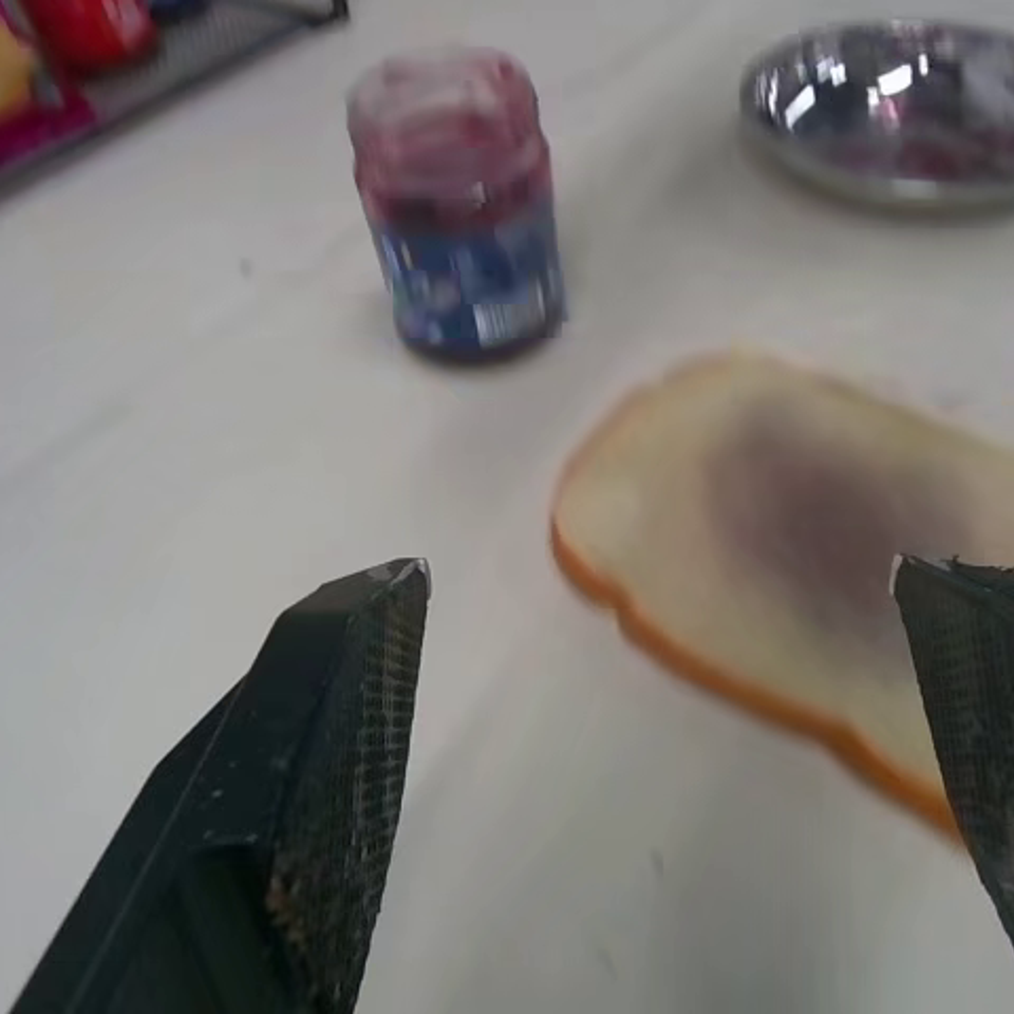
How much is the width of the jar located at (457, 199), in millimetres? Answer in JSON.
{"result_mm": 53}
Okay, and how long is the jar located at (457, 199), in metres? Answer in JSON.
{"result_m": 0.090}
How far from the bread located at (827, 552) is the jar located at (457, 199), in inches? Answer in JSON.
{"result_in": 5.3}
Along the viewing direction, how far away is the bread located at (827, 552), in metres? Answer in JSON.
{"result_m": 0.205}
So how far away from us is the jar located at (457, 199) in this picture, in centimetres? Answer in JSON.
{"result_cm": 22.4}
